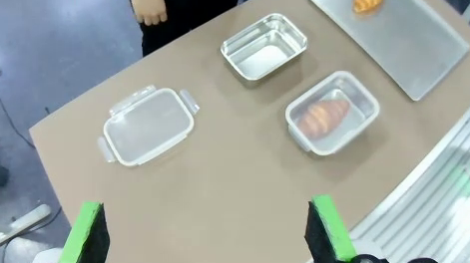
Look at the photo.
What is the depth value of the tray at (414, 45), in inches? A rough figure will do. 33
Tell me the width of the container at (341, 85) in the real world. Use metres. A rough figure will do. 0.14
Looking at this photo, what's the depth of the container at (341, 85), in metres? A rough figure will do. 0.78
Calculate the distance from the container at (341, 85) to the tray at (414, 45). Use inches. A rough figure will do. 11
